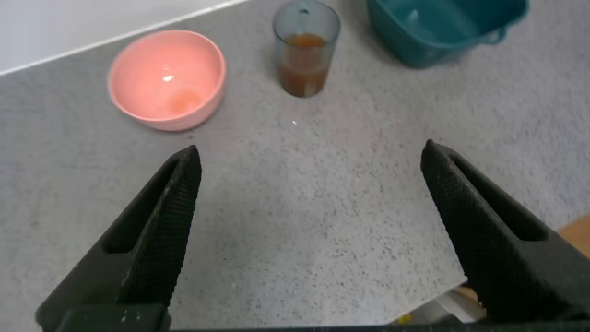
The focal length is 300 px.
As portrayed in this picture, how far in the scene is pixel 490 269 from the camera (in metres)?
0.081

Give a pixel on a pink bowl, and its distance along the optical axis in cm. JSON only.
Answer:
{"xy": [166, 78], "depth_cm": 43.2}

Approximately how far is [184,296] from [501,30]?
0.532 m

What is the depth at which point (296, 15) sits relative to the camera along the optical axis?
390mm

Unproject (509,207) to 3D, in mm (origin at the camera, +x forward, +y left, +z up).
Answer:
(85, -63, -12)

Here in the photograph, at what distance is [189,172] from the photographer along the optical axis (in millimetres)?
109

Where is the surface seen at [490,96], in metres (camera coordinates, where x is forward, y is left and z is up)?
(0.455, -0.311, 0.106)

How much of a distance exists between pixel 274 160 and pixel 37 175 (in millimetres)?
321

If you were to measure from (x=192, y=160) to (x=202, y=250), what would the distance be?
0.278 meters

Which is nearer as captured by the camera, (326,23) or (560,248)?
(560,248)

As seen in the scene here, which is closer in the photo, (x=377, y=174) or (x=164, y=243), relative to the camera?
(x=164, y=243)

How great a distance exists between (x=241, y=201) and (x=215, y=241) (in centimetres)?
5.8

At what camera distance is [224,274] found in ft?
1.152

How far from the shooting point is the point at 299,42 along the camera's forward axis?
410mm

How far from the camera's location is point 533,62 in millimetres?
482

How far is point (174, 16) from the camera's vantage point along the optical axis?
0.513m

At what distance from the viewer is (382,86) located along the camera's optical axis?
0.460m

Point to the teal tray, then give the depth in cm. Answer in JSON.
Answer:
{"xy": [442, 27], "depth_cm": 50.5}

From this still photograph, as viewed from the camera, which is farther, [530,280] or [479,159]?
[479,159]
